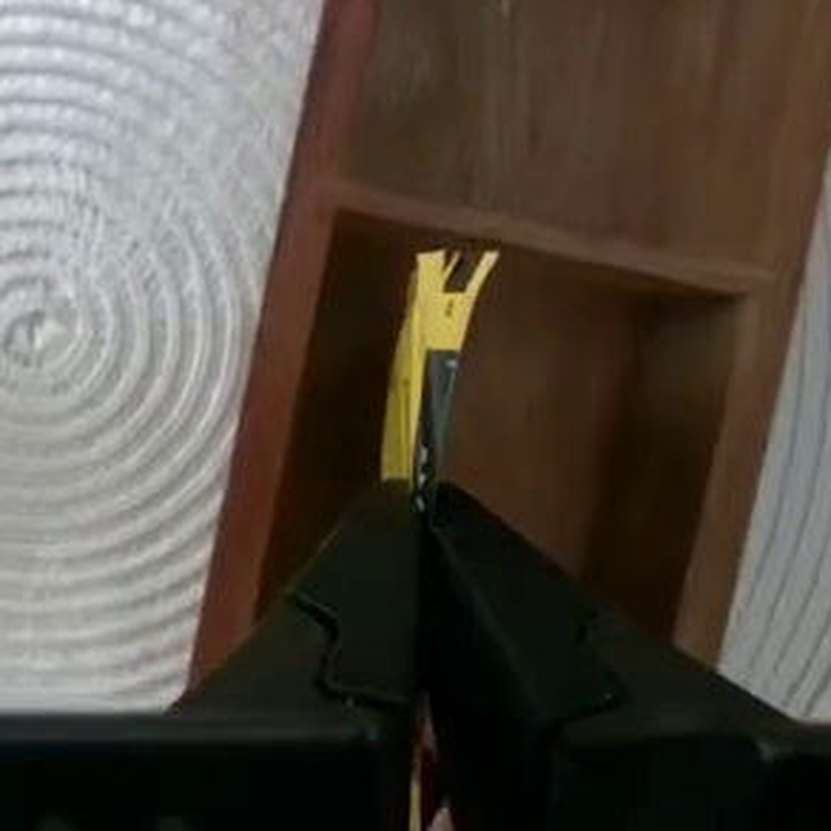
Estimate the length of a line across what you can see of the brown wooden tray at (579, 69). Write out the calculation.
Actual span ≈ 7.8 cm
Opposite edges: (286, 207), (792, 314)
Span in the image = sqrt((792 - 286)^2 + (314 - 207)^2) = 517 px
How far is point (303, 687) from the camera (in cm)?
6.1
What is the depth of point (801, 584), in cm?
19.0
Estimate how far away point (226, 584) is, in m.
0.140
